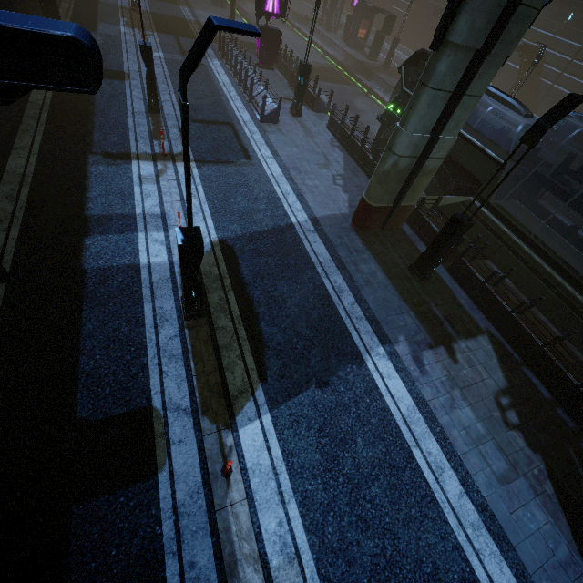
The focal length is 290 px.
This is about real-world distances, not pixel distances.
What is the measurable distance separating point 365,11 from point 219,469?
136ft

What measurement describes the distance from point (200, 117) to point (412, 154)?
413 inches

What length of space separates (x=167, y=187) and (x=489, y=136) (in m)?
13.3

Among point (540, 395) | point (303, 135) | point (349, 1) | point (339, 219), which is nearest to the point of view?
point (540, 395)

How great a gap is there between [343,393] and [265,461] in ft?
7.56

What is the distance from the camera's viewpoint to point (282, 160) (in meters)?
13.2

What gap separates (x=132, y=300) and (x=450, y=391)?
8425 mm

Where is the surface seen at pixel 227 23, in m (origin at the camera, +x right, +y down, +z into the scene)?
(-0.73, -3.06, 3.33)

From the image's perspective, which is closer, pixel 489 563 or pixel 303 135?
pixel 489 563

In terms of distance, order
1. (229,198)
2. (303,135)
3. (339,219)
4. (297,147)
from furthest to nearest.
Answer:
(303,135), (297,147), (339,219), (229,198)

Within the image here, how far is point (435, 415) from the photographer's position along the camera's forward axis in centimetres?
707

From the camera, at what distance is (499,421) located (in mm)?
7363

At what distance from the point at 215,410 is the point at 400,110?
48.5 ft

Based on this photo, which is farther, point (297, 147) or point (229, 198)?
point (297, 147)

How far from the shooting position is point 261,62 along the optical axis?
20578mm

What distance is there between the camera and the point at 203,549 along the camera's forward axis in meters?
4.72

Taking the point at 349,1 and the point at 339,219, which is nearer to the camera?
the point at 339,219

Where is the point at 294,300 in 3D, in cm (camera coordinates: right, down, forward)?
(9, 25, 834)

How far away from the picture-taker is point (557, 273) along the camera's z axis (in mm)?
8867

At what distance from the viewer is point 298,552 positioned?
195 inches

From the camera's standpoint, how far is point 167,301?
7.41 m

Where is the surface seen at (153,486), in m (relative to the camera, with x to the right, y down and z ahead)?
(-2.40, 3.39, 5.06)

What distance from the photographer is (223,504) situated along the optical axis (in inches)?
201
